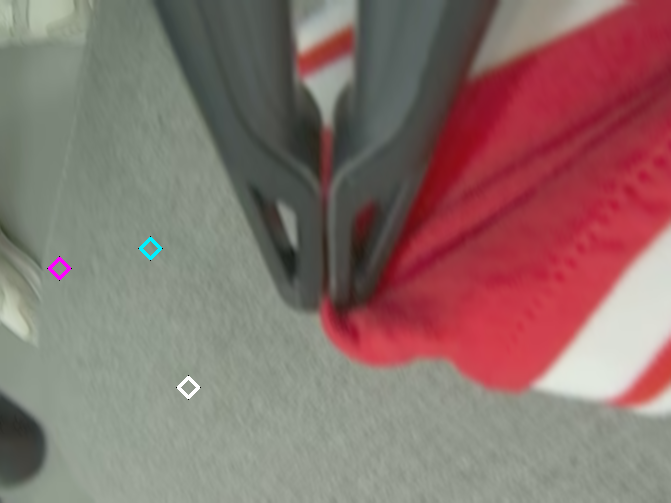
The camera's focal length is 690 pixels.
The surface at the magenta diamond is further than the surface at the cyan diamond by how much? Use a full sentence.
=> The extra depth of the surface at the magenta diamond over the surface at the cyan diamond is 4.9 cm.
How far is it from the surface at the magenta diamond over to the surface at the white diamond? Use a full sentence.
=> The distance separating the surface at the magenta diamond and the surface at the white diamond is roughly 7.7 cm.
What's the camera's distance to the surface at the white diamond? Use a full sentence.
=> The surface at the white diamond has a depth from the camera of 23.0 cm.
